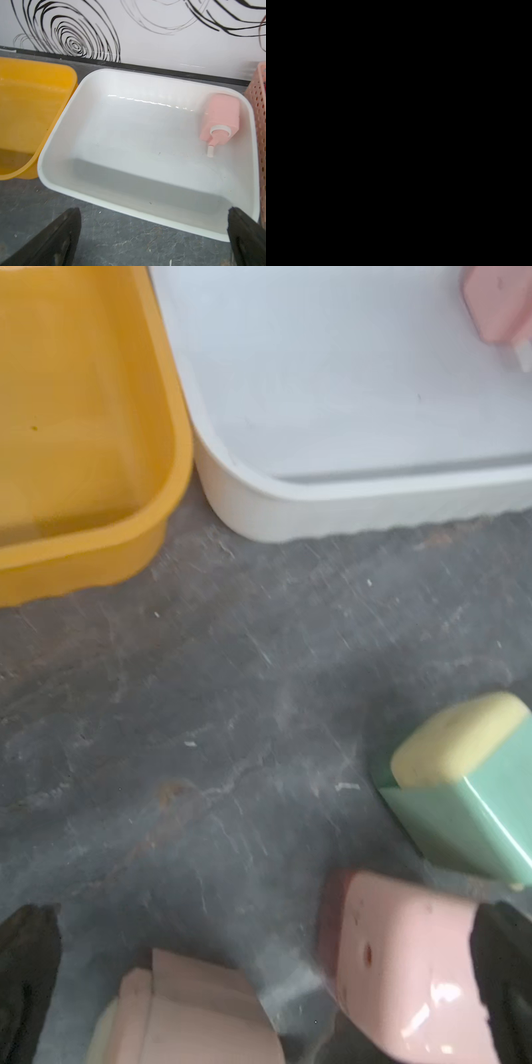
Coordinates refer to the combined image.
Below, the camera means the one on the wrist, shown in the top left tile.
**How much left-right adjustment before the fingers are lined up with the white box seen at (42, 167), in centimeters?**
Left 18.4 centimeters

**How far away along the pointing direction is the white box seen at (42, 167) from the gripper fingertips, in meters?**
0.135 meters

